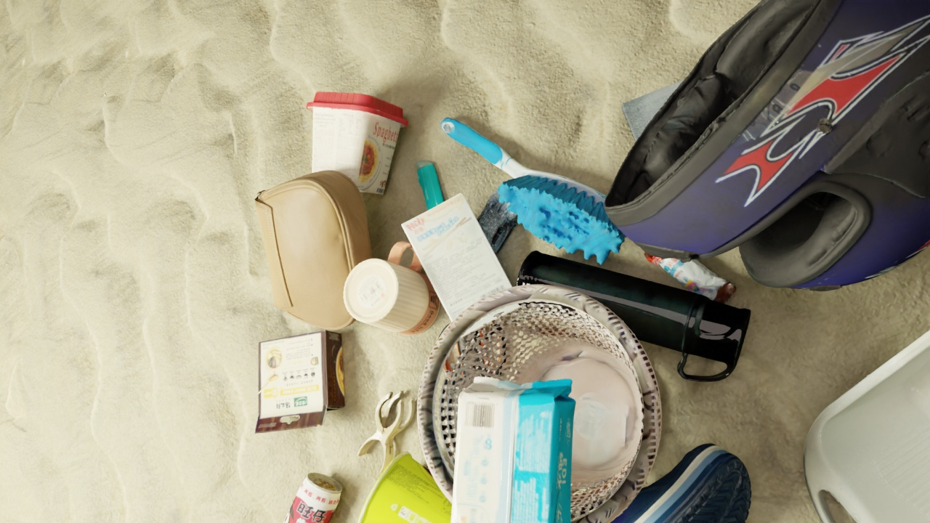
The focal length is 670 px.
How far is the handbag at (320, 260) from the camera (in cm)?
87.9
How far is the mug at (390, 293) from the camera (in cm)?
83.5
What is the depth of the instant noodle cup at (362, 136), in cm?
91.5
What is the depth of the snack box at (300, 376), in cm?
89.8
